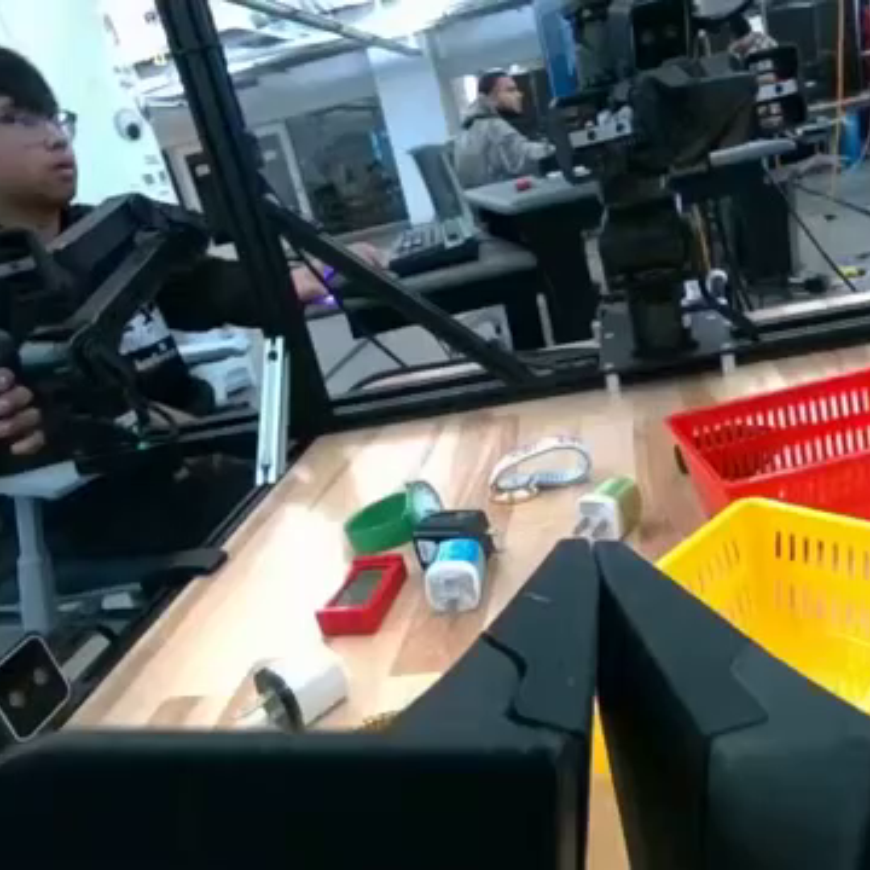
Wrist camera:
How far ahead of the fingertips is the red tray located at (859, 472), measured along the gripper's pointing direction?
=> About 27.6 cm
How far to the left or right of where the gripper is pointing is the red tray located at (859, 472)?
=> 16.3 cm right
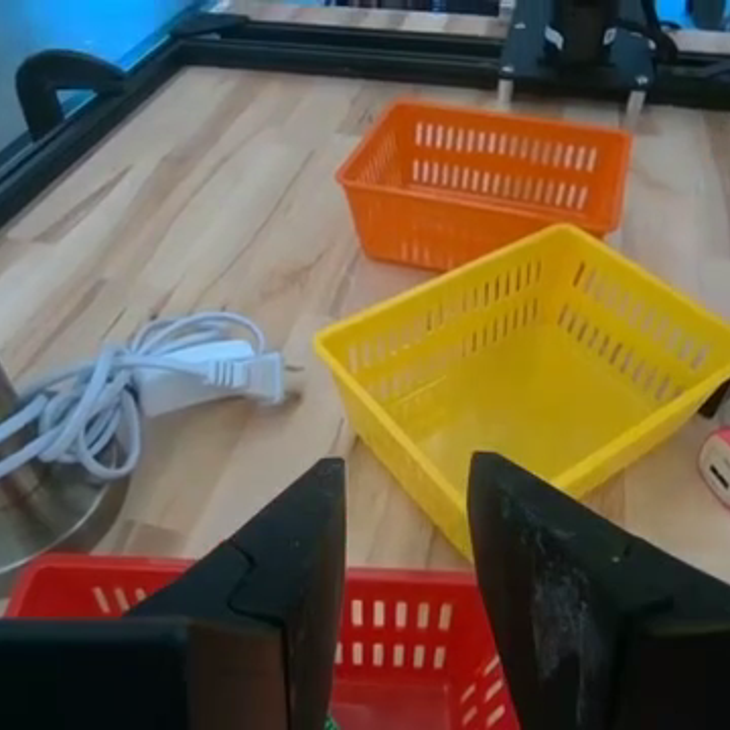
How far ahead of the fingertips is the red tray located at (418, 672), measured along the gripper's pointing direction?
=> About 8.0 cm
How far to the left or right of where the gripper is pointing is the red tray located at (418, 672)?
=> 1.2 cm right
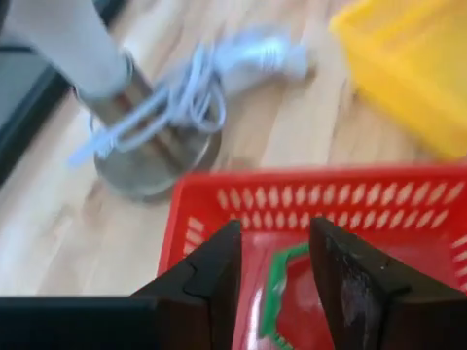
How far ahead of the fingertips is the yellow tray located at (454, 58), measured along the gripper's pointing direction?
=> About 14.2 cm
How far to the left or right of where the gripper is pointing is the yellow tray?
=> 13.5 cm right
